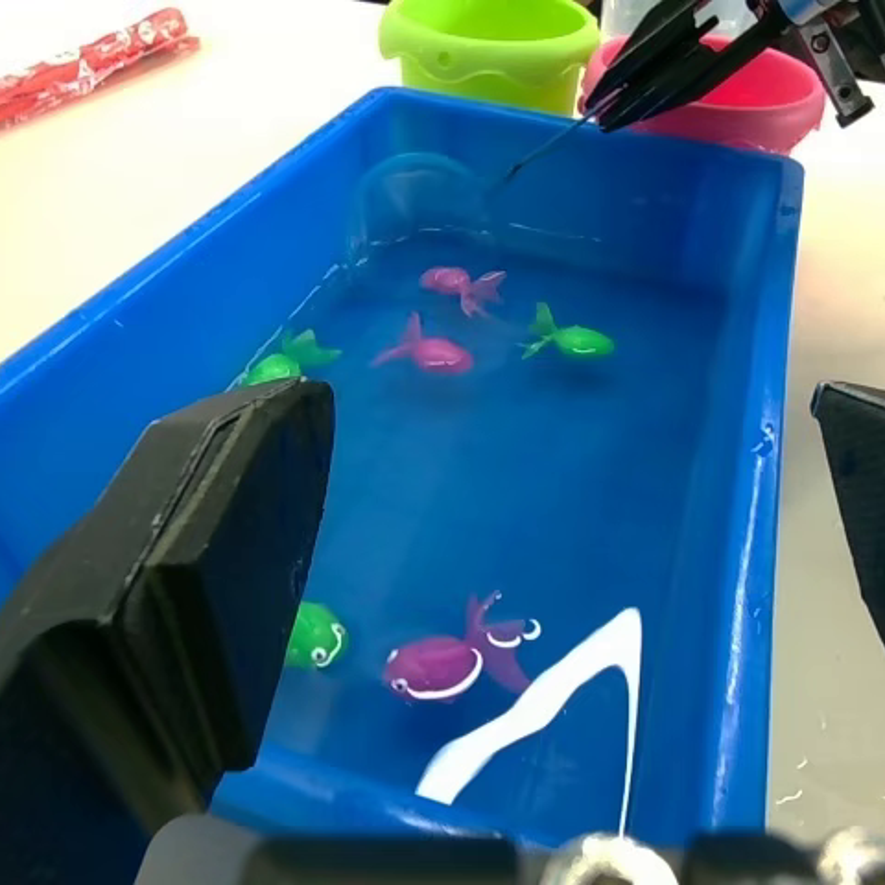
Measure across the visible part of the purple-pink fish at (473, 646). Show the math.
Physical size ≈ 4.0 cm
Opposite edges: (387, 658), (533, 639)
Apparent size = √((533 − 387)² + (658 − 639)²) = 147 px
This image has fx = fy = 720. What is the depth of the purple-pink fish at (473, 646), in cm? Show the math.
Depth = focal length × physical size / apparent size = 720 × 4.0 / 147 = 19.6 cm
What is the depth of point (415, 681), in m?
0.188
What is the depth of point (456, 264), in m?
0.335
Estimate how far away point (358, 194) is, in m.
0.316
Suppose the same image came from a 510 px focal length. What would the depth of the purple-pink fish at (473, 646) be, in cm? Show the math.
Depth = focal length × physical size / apparent size = 510 × 4.0 / 147 = 13.9 cm
